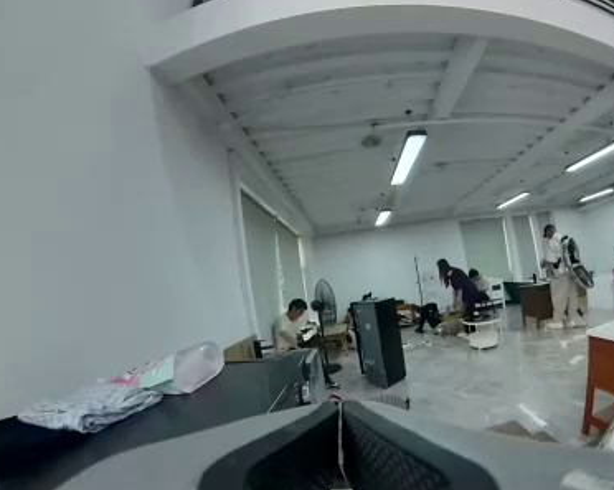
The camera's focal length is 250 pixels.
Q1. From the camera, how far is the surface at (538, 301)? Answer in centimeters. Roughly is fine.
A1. 304cm

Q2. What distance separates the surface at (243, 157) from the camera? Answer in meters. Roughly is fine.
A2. 2.52m

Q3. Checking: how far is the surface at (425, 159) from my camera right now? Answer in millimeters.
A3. 3247mm

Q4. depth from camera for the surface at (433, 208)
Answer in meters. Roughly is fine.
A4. 4.50m

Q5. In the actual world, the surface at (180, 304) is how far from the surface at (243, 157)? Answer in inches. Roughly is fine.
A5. 68in

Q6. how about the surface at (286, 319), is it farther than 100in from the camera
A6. Yes

